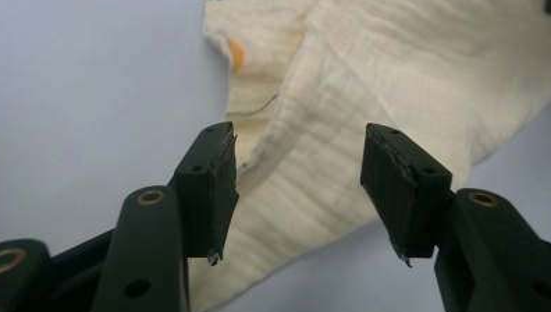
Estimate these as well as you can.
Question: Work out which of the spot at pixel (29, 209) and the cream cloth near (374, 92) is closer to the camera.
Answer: The nearer one is the spot at pixel (29, 209).

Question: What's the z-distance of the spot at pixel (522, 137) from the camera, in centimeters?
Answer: Looks like 19.7 cm.

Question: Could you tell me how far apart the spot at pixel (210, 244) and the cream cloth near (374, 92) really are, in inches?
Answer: The distance is about 5.7 in.

